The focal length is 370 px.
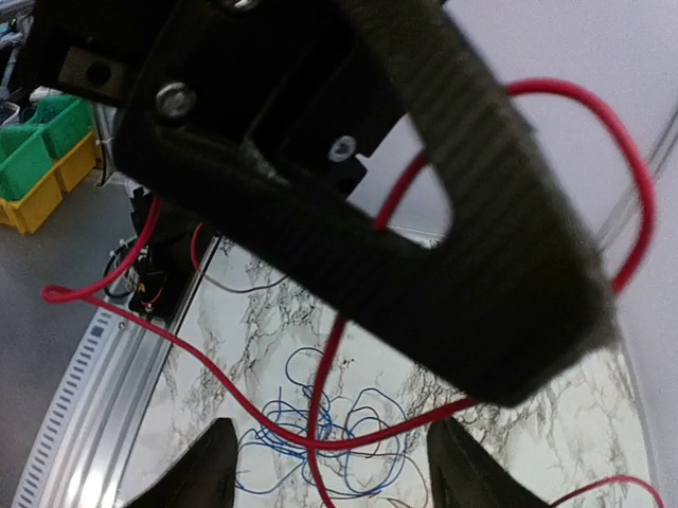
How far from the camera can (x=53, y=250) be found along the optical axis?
0.498 m

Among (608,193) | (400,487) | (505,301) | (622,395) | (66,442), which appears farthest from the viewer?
(608,193)

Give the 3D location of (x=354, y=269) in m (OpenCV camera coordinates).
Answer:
(0.003, 0.002, 0.039)

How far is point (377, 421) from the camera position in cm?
38.7

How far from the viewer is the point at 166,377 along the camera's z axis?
0.390m

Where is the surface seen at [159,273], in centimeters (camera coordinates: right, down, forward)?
(-23.9, 3.1, 47.6)

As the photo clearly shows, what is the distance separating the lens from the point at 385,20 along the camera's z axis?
3.6cm

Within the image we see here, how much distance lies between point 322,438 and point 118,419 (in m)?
0.238

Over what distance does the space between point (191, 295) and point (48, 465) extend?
0.988 ft

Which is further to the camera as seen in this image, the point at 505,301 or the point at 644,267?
the point at 644,267

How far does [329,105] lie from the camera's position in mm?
71

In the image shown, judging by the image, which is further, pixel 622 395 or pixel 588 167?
pixel 588 167

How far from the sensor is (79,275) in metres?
0.473

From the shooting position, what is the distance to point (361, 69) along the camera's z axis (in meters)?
0.066

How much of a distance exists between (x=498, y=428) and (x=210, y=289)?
42.4cm

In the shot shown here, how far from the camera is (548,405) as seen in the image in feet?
1.340

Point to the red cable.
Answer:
[265, 423]

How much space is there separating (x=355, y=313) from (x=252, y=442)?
1.215 feet
